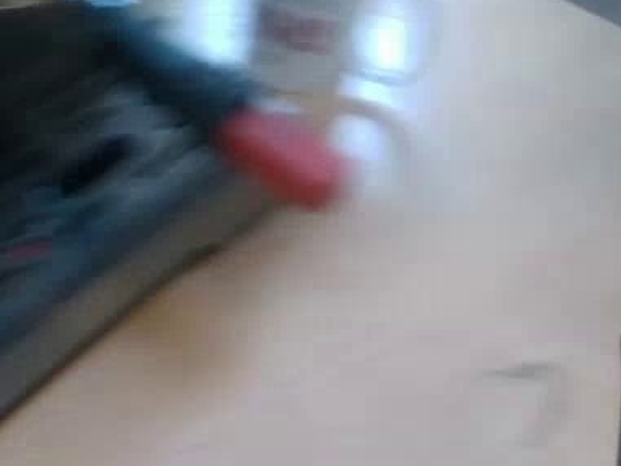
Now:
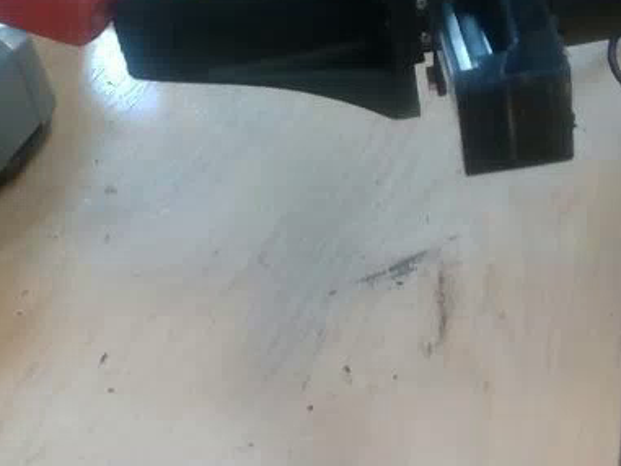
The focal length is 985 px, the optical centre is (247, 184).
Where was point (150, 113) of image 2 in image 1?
[384, 202]
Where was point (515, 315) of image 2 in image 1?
hidden
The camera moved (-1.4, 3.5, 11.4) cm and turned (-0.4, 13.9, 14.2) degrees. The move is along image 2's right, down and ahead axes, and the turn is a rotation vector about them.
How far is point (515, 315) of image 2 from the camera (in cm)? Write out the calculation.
Match in image 1: hidden, so can't triangulate
Estimated depth ≈ 37.3 cm
